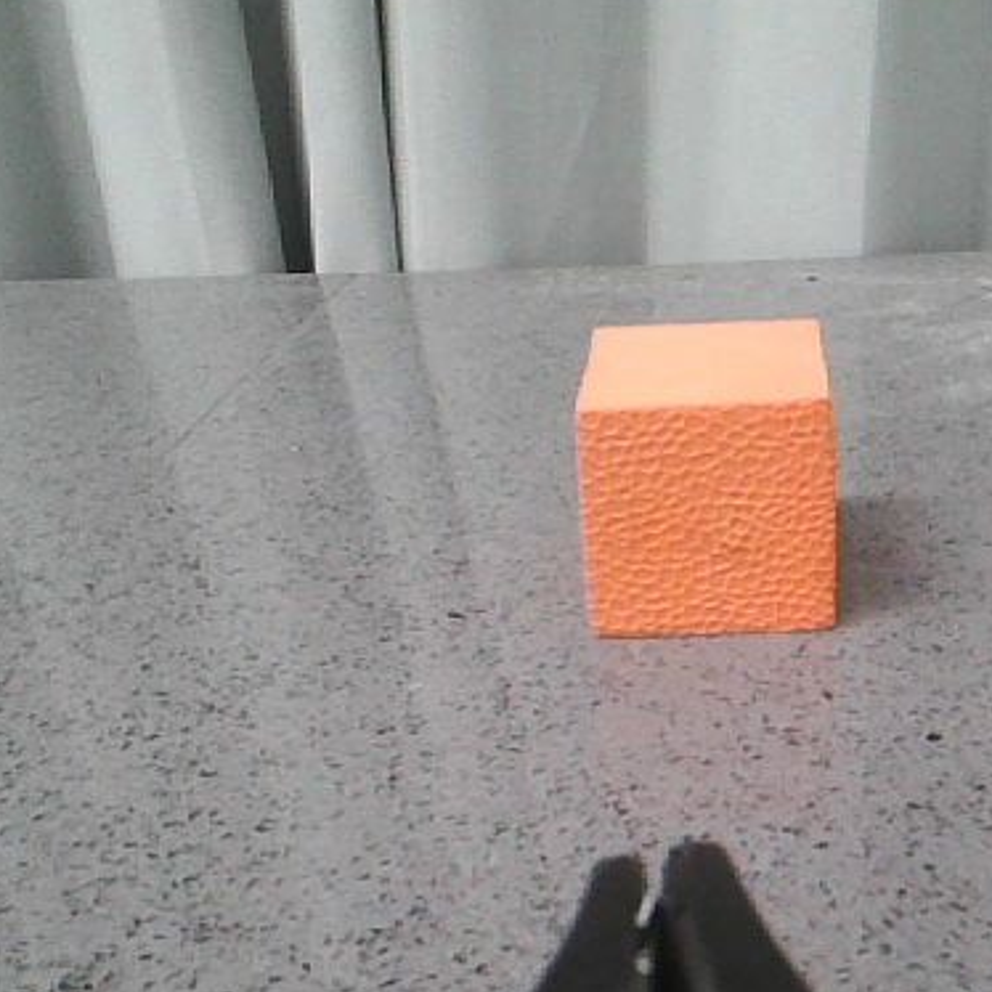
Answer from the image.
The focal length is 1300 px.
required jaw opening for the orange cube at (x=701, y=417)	5.8 cm
